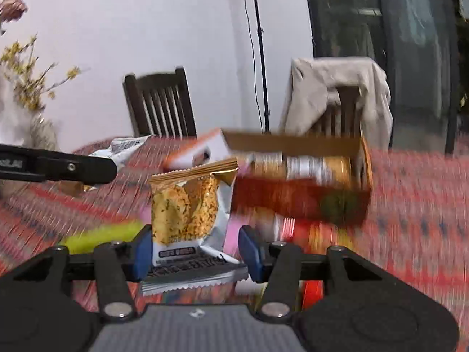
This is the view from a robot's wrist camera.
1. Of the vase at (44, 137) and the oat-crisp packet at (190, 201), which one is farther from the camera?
The vase
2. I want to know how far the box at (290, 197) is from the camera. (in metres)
0.339 m
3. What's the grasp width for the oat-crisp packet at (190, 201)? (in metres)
0.040 m
